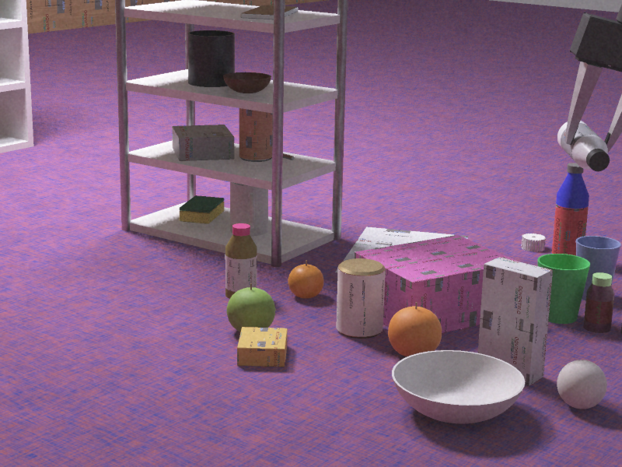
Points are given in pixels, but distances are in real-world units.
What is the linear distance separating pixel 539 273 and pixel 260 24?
0.717 m

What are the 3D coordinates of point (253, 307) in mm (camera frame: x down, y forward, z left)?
(114, 1783, 89)

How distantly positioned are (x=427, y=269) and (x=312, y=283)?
0.701 feet

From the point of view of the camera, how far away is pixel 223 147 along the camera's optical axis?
7.375ft

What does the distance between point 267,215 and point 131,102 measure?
147.4 cm

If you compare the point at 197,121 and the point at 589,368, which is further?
the point at 197,121

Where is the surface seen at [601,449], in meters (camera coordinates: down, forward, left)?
(0.275, 1.475, -0.370)

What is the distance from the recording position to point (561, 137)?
1.712m

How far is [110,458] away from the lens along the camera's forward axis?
142.8cm

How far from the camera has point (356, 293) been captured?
1.786 m

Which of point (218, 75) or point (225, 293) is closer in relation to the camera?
point (225, 293)

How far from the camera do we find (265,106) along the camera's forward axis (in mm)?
2069

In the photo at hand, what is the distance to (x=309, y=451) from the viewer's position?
1.456 m

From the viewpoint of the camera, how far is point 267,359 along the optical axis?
5.572 feet

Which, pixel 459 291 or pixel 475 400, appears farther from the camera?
pixel 459 291

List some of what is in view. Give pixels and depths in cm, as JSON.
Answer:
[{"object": "gear", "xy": [533, 242], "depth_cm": 224.6}]

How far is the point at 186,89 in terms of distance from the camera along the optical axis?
7.176 feet

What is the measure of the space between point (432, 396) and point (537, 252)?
2.371ft
